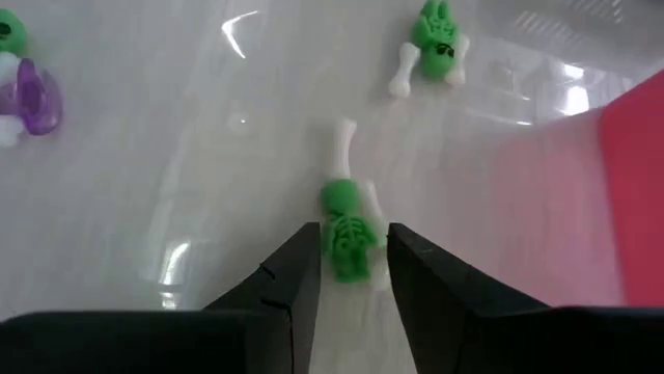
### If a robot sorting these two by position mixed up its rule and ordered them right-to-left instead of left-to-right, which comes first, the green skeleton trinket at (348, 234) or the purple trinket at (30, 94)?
The green skeleton trinket

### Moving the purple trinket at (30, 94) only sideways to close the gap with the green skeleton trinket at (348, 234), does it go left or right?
Right

